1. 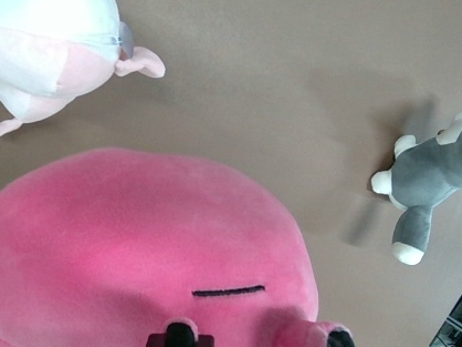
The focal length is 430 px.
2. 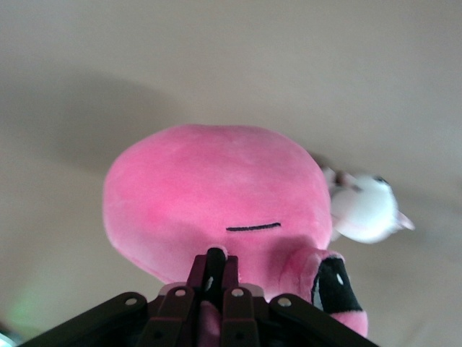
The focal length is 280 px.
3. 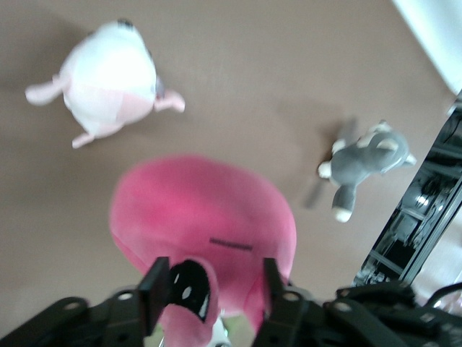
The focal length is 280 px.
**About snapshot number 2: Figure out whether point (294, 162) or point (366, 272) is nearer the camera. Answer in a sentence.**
Measured from the camera, the closer of point (366, 272) and point (294, 162) is point (294, 162).

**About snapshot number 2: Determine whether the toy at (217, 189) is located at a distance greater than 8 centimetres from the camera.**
yes

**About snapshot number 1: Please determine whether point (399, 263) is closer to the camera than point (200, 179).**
no

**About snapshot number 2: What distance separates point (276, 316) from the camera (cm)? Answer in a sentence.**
The camera is separated from point (276, 316) by 10.6 centimetres.

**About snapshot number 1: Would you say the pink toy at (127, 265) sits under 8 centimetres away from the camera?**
no

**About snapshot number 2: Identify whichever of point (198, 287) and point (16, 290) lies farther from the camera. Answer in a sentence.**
Between point (16, 290) and point (198, 287), the one that lies farther from the camera is point (16, 290).

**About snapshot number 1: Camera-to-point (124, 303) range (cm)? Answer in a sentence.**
The distance between the lens and point (124, 303) is 15.4 centimetres.

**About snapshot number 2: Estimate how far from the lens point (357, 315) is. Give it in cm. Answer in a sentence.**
Along the camera's viewing axis, point (357, 315) is 12.8 centimetres out.

